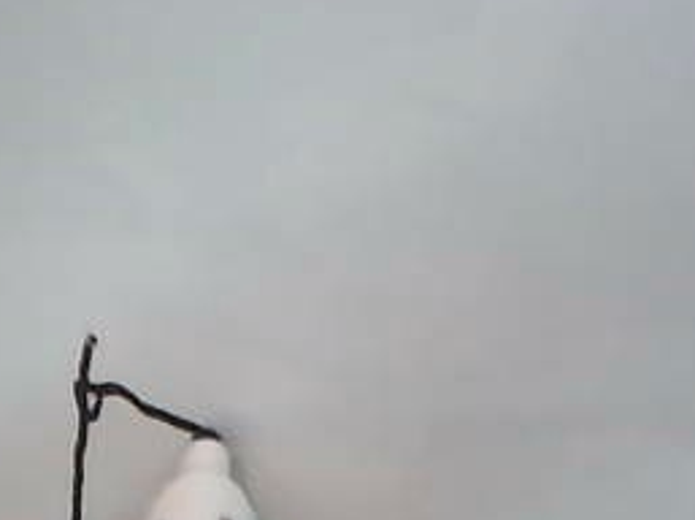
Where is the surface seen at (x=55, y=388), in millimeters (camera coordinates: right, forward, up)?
(-50, 207, -22)

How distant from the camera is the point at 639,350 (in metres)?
0.135

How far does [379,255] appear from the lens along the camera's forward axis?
0.504ft

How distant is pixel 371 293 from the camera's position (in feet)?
0.513

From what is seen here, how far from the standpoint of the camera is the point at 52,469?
0.708 ft

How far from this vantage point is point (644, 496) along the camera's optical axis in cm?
13.9

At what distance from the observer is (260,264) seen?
0.548 feet

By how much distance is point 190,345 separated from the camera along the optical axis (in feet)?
0.596

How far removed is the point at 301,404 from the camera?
0.558 feet

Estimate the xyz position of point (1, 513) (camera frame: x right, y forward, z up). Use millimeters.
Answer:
(-67, 232, -49)

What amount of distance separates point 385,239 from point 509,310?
0.018 metres

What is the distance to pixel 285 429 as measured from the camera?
17.4 centimetres

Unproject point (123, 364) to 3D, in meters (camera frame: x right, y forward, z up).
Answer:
(-0.036, 0.193, -0.016)
